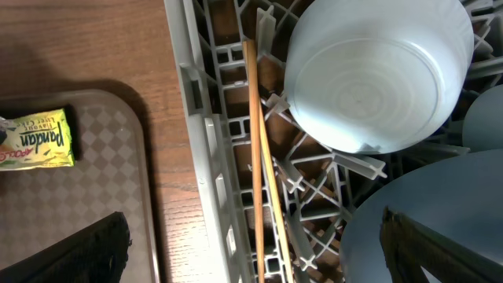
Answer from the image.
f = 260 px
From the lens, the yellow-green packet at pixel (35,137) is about 24 centimetres away.
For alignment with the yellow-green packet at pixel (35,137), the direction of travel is left.
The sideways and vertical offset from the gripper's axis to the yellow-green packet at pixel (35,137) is 21 centimetres left and 3 centimetres down.
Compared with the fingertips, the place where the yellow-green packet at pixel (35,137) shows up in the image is higher.
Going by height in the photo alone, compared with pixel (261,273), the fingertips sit higher.
